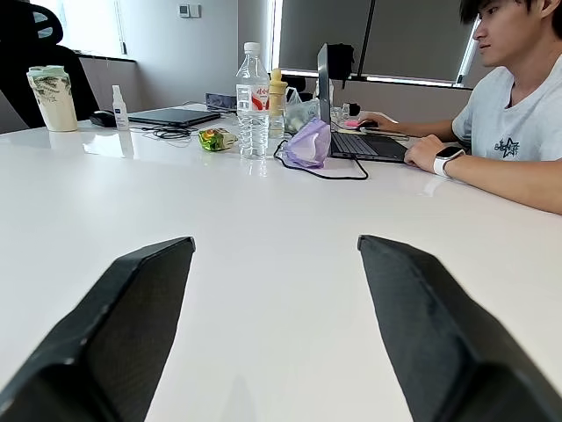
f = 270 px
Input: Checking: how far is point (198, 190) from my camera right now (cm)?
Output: 43.9 centimeters
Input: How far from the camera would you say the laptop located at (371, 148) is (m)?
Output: 0.803 meters
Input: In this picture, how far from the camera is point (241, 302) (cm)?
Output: 23.4 centimeters
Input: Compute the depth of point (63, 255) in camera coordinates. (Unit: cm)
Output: 26.9 centimeters
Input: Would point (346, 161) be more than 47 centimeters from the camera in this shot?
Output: yes
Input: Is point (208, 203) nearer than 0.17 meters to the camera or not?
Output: no
